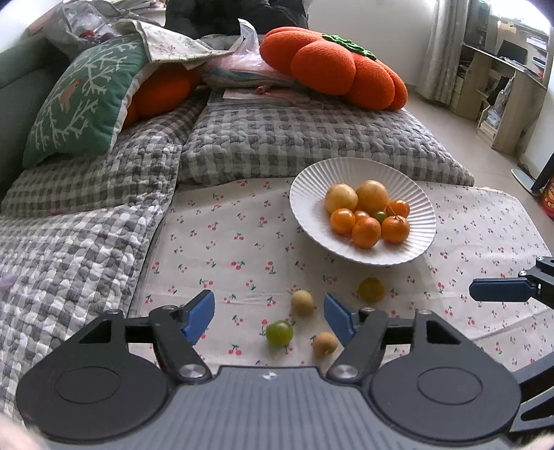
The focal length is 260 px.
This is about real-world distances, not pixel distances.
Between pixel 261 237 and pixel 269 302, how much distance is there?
97 millimetres

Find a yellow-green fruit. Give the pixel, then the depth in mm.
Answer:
[371, 289], 275 mm

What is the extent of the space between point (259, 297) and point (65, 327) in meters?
0.232

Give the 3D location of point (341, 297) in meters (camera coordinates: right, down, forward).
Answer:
(0.085, 0.071, 0.291)

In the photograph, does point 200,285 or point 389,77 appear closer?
point 200,285

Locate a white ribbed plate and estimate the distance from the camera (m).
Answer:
[308,194], 0.361 m

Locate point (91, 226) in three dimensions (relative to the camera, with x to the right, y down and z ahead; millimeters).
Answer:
(-249, -14, 301)

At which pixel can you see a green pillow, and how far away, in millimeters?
(83,100), 329 millimeters

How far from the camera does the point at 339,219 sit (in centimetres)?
31.4

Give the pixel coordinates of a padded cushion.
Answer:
(312, 138)

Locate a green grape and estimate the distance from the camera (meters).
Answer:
(279, 333), 0.247 meters

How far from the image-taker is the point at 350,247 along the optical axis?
300 millimetres

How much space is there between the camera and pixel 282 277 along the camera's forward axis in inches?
12.27

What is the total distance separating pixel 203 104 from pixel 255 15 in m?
0.580

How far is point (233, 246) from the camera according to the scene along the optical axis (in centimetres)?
34.5

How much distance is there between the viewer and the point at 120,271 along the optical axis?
0.276 metres

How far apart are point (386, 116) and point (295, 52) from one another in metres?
0.232

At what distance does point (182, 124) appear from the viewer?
19.64 inches

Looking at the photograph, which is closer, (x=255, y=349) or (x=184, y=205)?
(x=255, y=349)

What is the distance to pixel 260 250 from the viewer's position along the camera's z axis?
33.9 centimetres

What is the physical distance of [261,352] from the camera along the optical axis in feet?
0.829

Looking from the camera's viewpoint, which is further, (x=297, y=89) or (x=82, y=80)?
(x=297, y=89)
